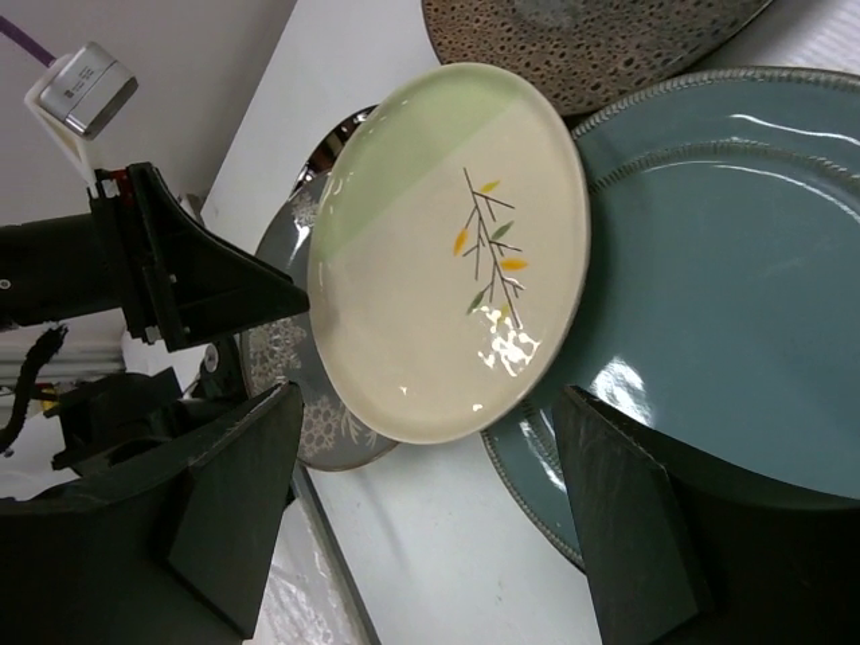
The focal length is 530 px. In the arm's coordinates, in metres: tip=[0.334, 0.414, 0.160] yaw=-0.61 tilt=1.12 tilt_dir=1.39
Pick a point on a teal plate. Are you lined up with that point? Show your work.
Teal plate: at (726, 297)
Going straight down, the gripper lands at: (614, 385)
Gap right in the image ≈ 0.050 m
Gap up in the image ≈ 0.037 m
Image right, in the arm's axes = (cos(yaw), sin(yaw)) = (cos(-0.61), sin(-0.61)) = (0.820, -0.573)
Image up, in the arm's axes = (-sin(yaw), cos(yaw)) = (0.573, 0.820)
Move = gap right × image right + gap up × image up = 0.050 × (0.820, -0.573) + 0.037 × (0.573, 0.820) = (0.062, 0.002) m
New position = tip + move = (0.334, 0.414) + (0.062, 0.002) = (0.396, 0.416) m
Length of the move = √(0.062² + 0.002²) = 0.062 m
Lined up (within 0.02 m)? 0.062 ≥ 0.02, so no
